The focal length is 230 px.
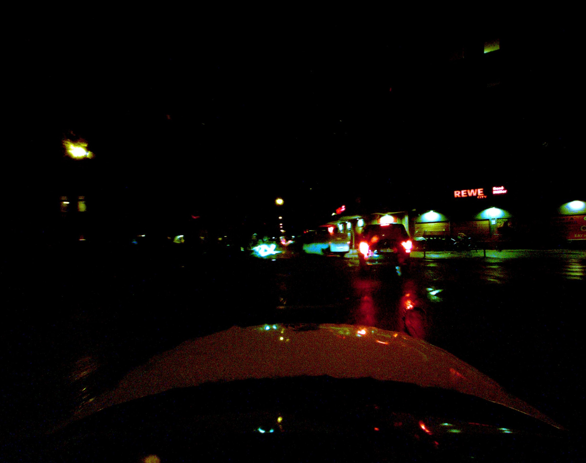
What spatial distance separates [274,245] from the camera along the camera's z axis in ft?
125

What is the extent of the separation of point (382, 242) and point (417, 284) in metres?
2.20

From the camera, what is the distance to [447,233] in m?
19.0

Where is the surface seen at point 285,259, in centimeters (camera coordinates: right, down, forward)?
(-44, 177, 1507)

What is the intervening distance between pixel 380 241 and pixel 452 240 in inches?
553

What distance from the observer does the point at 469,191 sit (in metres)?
16.9

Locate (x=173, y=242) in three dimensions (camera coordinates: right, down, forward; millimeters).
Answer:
(-14813, 1342, 29538)

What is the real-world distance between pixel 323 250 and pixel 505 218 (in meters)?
14.3

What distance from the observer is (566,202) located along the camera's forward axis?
1627 centimetres

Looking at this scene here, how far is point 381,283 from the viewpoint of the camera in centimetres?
861

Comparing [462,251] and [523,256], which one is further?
[462,251]

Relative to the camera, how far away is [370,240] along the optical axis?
8.97 meters

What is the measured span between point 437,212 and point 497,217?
4.12 meters

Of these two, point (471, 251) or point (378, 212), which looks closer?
point (471, 251)

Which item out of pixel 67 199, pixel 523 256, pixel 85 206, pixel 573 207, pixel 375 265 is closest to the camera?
pixel 375 265

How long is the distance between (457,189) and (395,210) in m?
4.93

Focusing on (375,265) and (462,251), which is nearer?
(375,265)

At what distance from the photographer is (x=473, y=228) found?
18.4m

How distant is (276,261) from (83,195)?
1056 inches

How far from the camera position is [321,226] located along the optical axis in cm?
4015

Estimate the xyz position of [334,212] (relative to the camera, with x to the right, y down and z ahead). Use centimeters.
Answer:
(542, -234, 2986)

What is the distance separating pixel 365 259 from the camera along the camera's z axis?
8936 millimetres

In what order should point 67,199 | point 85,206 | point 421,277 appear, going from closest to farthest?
point 421,277, point 67,199, point 85,206
